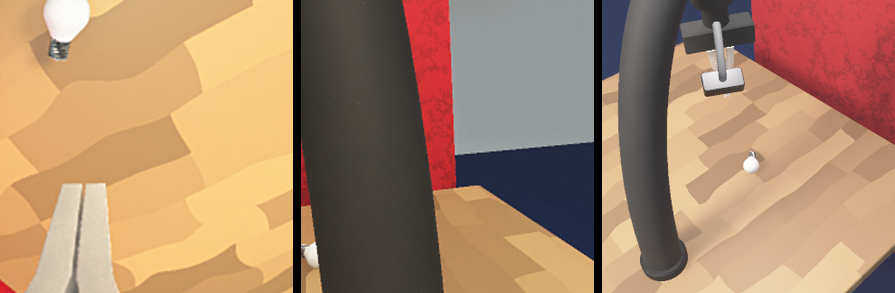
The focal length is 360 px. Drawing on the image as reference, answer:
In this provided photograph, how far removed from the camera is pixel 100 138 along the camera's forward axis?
34.4 cm

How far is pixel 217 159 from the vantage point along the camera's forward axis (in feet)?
1.200

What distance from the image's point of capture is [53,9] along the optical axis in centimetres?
24.3

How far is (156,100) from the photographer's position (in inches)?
12.82

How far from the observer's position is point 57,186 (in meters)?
0.375
